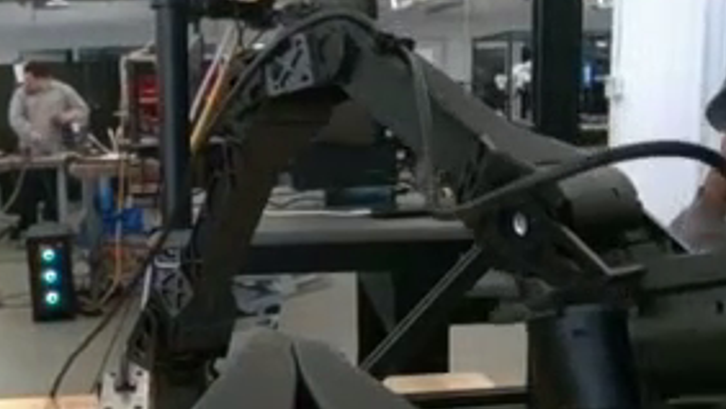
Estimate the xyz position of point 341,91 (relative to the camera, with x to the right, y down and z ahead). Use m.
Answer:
(-0.017, -0.079, 0.590)

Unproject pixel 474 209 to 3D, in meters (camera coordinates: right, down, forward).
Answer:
(0.055, 0.003, 0.441)

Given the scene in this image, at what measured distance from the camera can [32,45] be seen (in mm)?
4743

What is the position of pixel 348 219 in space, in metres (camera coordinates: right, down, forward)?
(-0.025, 0.023, 1.223)

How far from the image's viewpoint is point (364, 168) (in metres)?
1.38

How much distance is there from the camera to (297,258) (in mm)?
1119

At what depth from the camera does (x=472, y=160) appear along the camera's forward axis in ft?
1.48

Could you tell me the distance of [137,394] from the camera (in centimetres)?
78.8

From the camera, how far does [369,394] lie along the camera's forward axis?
0.290 feet

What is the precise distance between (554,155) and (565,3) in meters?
0.38

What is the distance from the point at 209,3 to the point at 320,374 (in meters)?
1.11

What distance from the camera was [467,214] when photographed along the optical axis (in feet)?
1.46

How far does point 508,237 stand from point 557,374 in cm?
7.1

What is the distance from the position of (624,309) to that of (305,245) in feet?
2.39

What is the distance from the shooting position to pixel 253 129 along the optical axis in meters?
0.61

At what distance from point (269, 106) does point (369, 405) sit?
0.52 m

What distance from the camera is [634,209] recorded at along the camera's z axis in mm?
430
